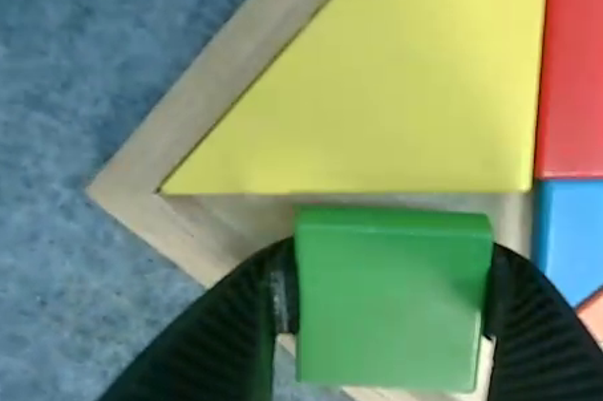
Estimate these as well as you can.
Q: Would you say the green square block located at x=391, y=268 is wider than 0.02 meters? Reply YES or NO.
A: YES
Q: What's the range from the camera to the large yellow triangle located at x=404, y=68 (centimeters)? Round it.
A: around 10 centimeters
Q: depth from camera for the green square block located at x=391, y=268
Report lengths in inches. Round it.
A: around 4 inches
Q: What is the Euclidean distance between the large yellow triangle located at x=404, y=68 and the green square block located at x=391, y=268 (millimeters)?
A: around 37 millimeters
